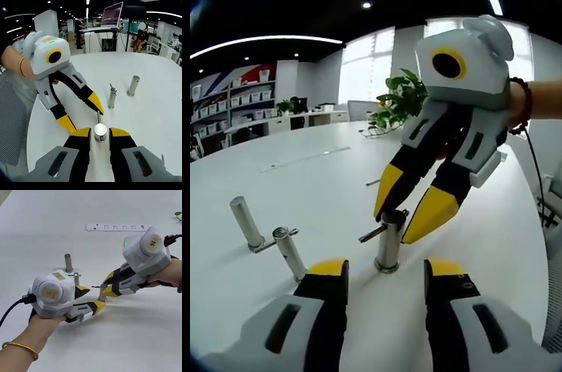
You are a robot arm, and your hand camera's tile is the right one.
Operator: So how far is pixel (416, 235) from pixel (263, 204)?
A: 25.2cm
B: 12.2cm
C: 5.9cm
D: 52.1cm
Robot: A
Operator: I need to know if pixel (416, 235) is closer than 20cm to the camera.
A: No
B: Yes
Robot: B
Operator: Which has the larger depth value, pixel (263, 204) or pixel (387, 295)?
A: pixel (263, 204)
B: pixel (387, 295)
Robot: A
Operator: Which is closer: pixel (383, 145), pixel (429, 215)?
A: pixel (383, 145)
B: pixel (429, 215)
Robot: B
